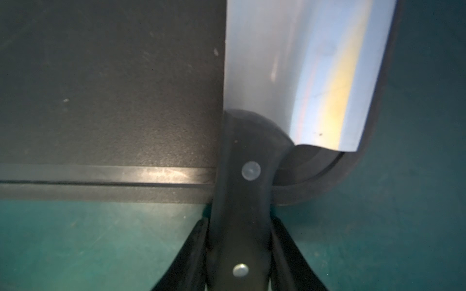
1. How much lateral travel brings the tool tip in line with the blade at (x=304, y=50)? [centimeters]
2.6 cm to the right
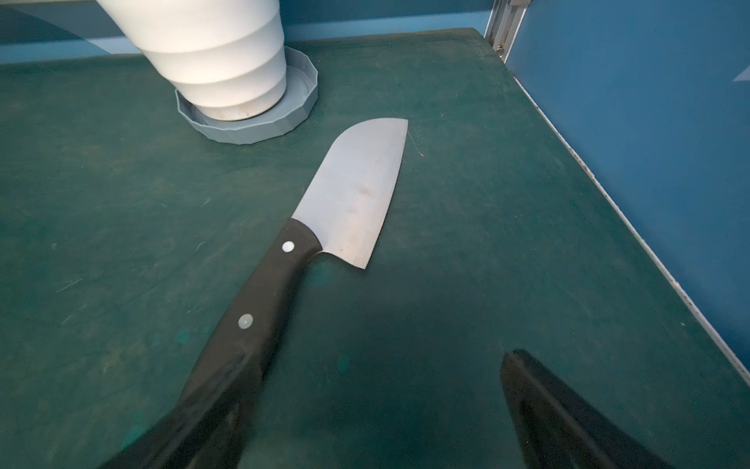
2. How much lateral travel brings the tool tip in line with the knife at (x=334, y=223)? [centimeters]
3.5 cm to the left
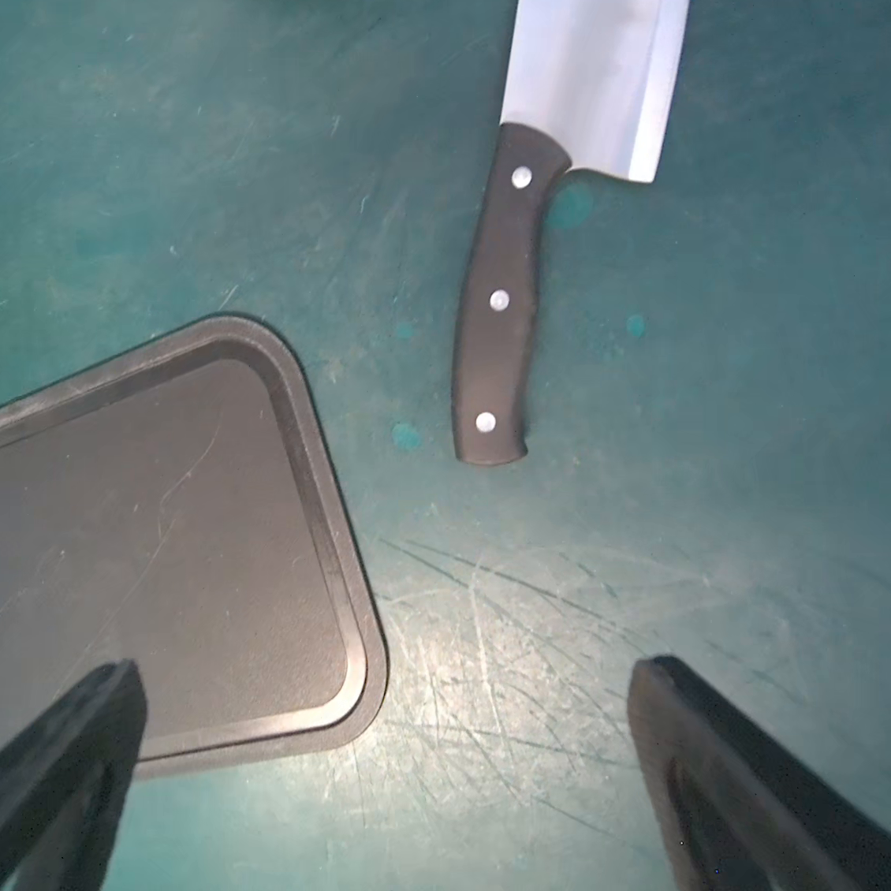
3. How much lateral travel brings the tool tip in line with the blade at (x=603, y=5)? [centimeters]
8.8 cm to the right
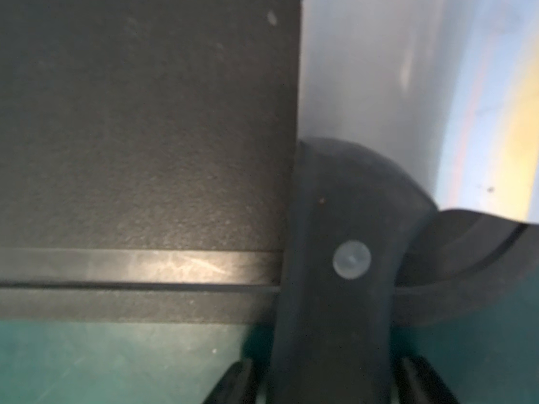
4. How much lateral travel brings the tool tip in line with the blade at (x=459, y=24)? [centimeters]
2.5 cm to the right
